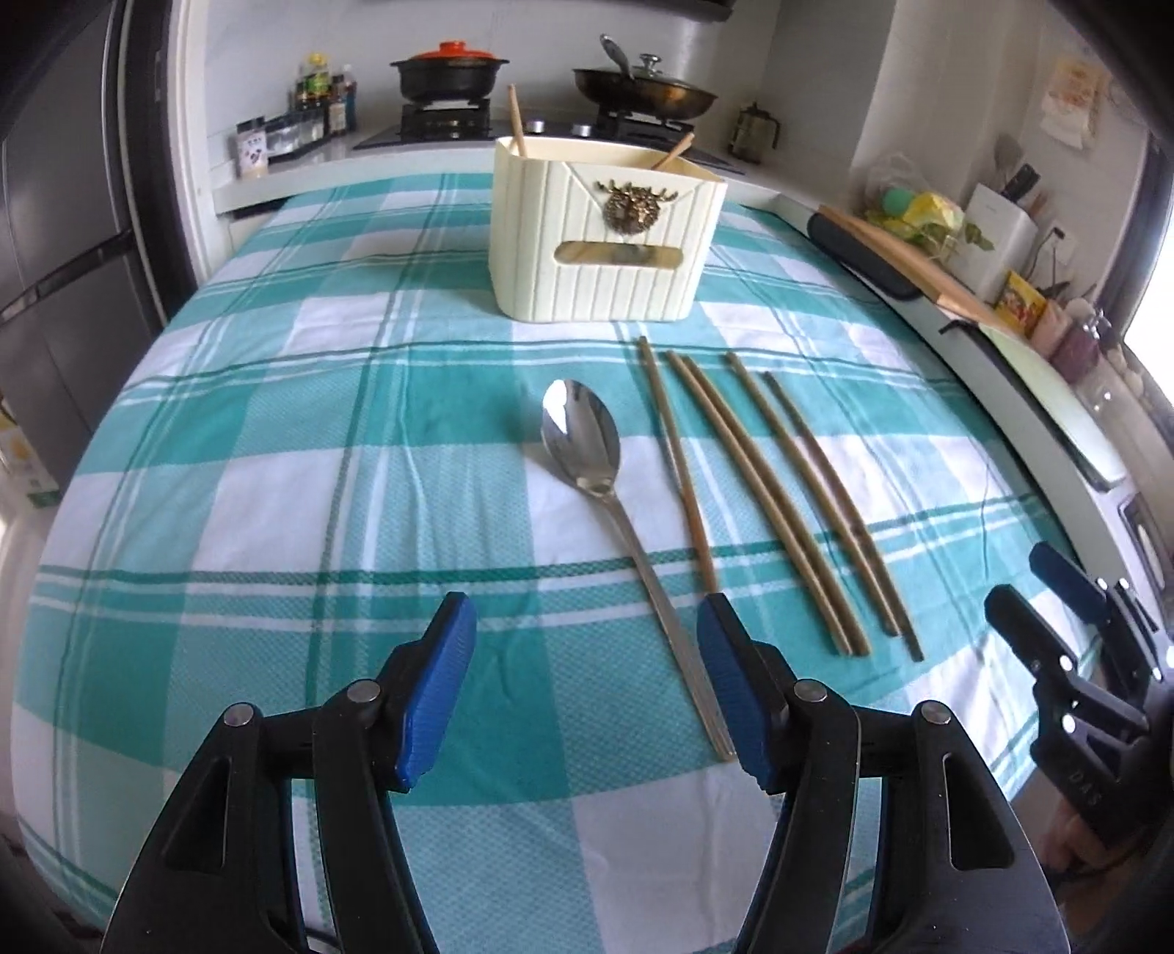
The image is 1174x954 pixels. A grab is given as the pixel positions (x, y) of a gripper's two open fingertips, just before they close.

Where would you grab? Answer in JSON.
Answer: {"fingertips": [[520, 437], [638, 441]]}

